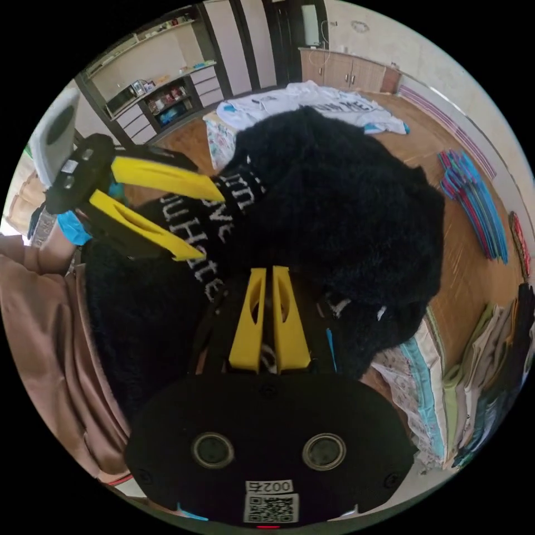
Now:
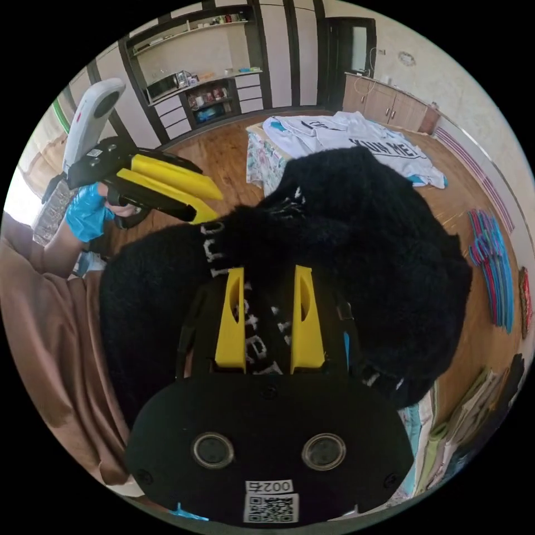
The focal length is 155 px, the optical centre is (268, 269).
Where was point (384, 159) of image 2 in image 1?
[334, 115]
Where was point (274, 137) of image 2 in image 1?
[226, 118]
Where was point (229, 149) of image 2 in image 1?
[196, 144]
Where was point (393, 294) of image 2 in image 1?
[343, 215]
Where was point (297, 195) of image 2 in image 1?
[248, 160]
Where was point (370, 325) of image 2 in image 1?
[324, 248]
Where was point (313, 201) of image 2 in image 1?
[258, 158]
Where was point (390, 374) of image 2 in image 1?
[362, 298]
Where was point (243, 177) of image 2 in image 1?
[210, 165]
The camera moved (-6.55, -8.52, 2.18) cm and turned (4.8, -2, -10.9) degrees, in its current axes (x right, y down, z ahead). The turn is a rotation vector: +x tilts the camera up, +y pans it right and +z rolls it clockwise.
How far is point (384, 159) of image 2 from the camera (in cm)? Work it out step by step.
In image 1: (334, 115)
Lens distortion: too large to triangulate
Estimated depth: about 41.9 cm
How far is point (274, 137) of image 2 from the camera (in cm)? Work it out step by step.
In image 1: (226, 118)
Lens distortion: too large to triangulate
Estimated depth: about 50.0 cm
